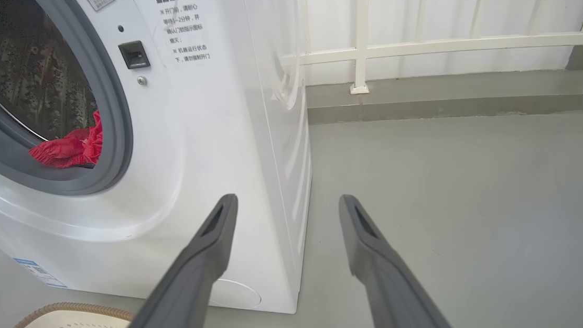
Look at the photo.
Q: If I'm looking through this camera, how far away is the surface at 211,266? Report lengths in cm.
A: 7.1
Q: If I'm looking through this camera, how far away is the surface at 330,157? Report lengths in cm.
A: 79.1
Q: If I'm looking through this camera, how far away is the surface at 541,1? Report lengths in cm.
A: 80.9
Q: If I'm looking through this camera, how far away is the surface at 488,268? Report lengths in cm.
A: 46.8
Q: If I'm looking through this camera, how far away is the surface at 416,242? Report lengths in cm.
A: 52.8
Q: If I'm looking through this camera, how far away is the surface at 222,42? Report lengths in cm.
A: 17.4
